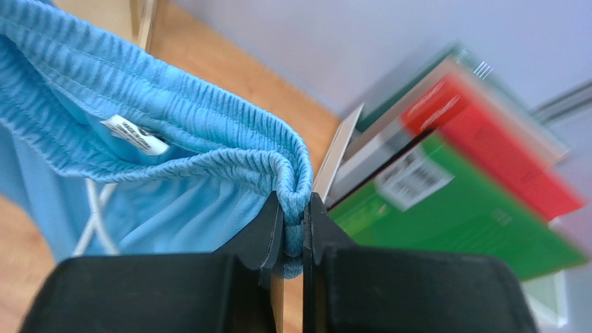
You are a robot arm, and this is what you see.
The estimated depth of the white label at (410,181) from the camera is 346 mm.
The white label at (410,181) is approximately 75 mm in width.
